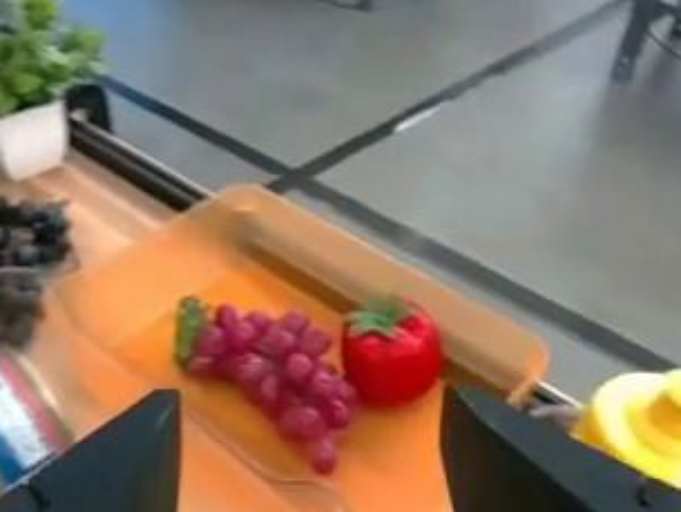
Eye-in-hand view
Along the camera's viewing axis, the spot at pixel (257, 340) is 0.45 meters out.
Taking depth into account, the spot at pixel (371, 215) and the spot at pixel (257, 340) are 1.71 meters apart.
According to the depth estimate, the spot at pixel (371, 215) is 2.15 meters from the camera.
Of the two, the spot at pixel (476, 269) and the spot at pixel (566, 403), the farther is the spot at pixel (476, 269).
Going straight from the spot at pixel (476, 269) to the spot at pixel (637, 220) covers 0.57 meters.
